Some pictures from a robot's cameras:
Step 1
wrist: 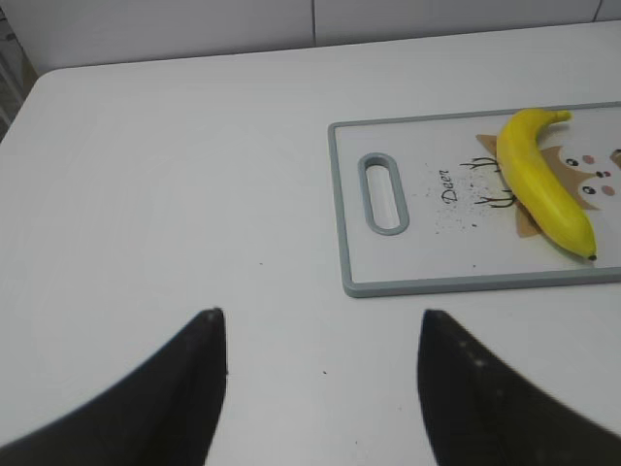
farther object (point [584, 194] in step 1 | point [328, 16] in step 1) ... point [328, 16] in step 1
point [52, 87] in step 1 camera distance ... 64 centimeters
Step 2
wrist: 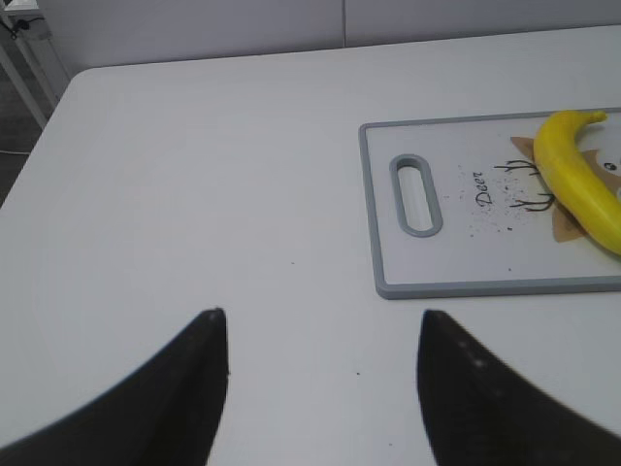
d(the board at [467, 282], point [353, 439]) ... 16 centimeters
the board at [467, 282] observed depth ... 40 centimeters
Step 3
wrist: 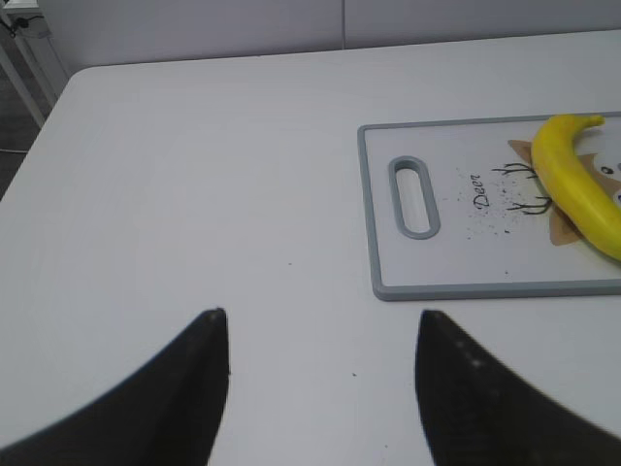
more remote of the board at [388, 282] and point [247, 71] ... point [247, 71]
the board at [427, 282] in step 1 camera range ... 40 centimeters
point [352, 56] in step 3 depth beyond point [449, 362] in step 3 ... 56 centimeters
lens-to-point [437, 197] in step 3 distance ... 47 centimeters
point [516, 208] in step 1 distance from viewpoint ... 45 centimeters
